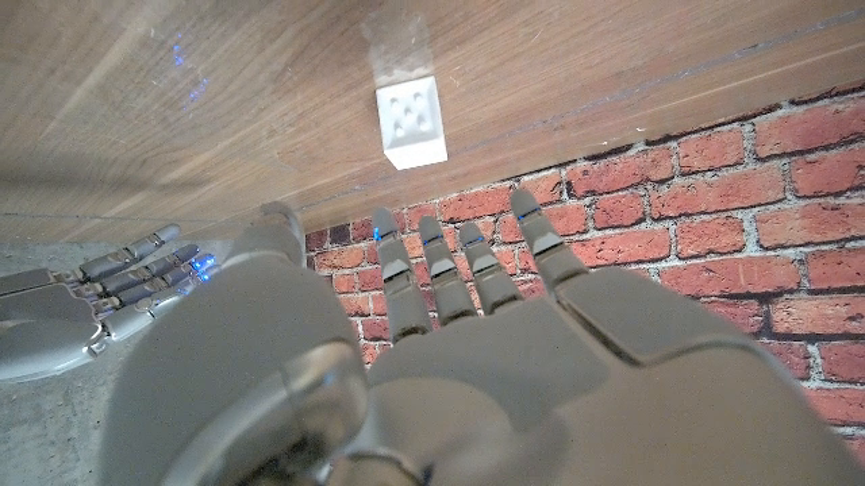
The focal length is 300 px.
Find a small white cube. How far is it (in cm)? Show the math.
Position in the image: (410, 110)
Opposite edges: (381, 128), (441, 118)
Size in the image = √((441 − 381)² + (128 − 118)²) = 61 px
Physical size ≈ 5.2 cm
Depth = focal length × physical size ÷ size in the image = 300 × 5.2 ÷ 61 = 25.6 cm
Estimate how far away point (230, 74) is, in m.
0.214
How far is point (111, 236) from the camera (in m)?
0.605
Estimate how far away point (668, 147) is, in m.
0.552
